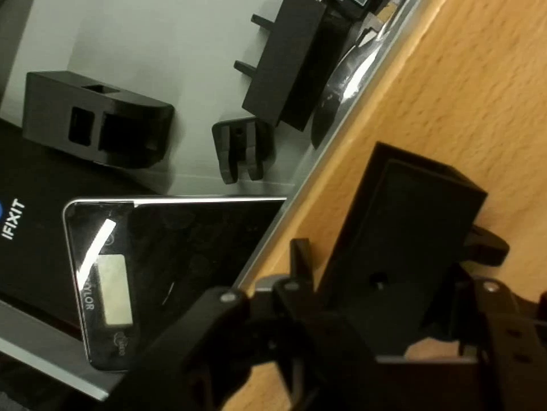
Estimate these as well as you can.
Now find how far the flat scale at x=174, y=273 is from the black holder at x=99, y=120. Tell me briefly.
About 118 mm.
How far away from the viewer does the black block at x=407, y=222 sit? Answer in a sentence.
That's 132 mm.
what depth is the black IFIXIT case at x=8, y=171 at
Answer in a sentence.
The depth is 311 mm.
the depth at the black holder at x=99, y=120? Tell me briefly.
About 277 mm.
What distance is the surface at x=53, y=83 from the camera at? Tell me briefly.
Estimated at 273 mm.
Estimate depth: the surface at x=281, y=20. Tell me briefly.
Maybe 255 mm.
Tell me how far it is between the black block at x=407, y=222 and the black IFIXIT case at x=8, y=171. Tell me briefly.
Estimated: 296 mm.
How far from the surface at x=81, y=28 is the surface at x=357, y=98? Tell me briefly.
222 mm or so.
